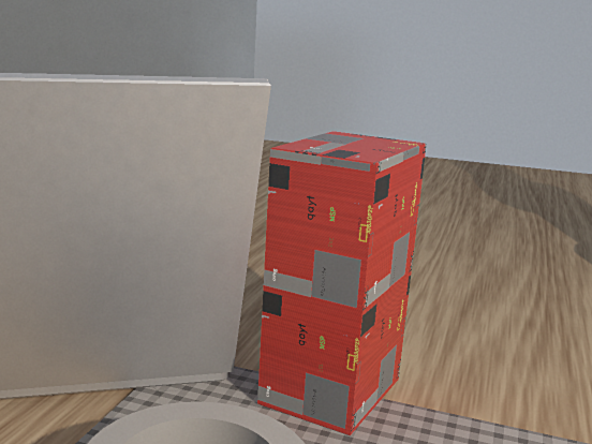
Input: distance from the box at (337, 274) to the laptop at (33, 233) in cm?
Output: Around 17.3 cm
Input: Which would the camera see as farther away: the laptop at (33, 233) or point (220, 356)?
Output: Point (220, 356)
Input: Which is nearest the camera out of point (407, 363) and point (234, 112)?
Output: Point (234, 112)
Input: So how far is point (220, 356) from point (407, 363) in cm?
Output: Around 15.2 cm
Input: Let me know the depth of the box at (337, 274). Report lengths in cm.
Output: Around 41.8 cm
